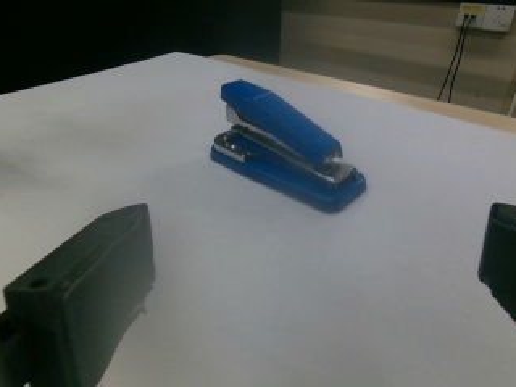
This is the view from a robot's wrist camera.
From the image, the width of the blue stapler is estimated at 5.7 centimeters.
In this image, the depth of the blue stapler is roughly 26.9 centimeters.
